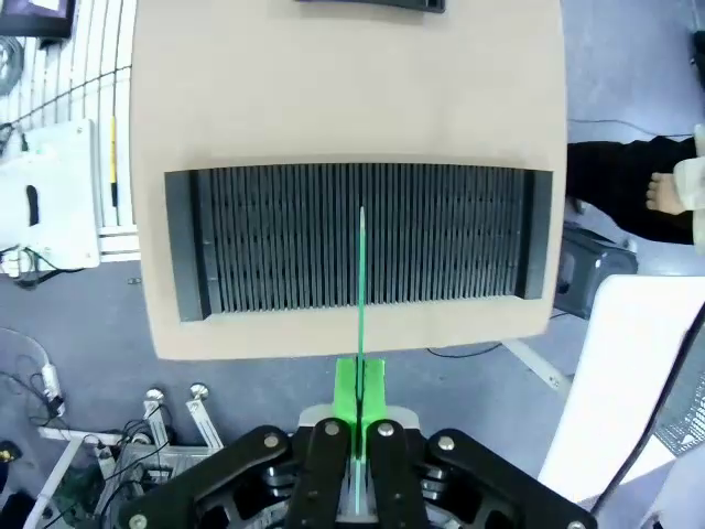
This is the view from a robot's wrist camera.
How far is the spot at pixel (574, 163) located from the spot at pixel (679, 334), in inches? -> Close to 26.9 inches.
the spot at pixel (123, 181) vs the spot at pixel (362, 191), which is further away -> The spot at pixel (123, 181) is the more distant one.
I'm trying to figure out if the spot at pixel (574, 163) or the spot at pixel (485, 266) is closer to the camera. Which? -> Closer: the spot at pixel (485, 266)
Please estimate how far the spot at pixel (82, 405) lies from the spot at pixel (489, 36). In inches, please. -> Estimated: 76.1 inches.
closer to camera: the spot at pixel (489, 36) or the spot at pixel (679, 334)? -> I'd say the spot at pixel (489, 36).
